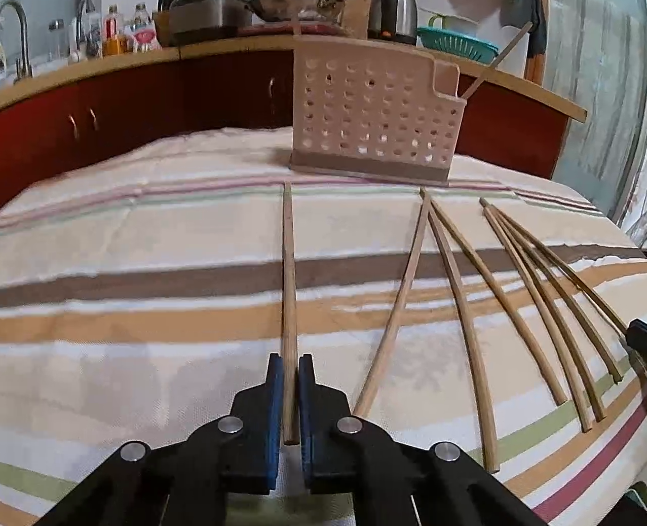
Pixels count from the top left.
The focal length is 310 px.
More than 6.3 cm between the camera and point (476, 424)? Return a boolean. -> True
